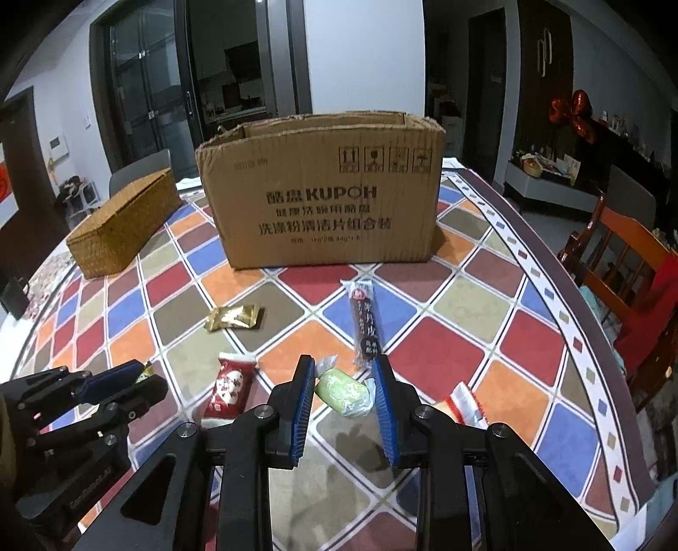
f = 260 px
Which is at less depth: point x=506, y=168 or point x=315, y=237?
Point x=315, y=237 is in front.
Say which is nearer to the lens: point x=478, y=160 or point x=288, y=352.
Going with point x=288, y=352.
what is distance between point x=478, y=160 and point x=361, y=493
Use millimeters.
It comes to 3376 mm.
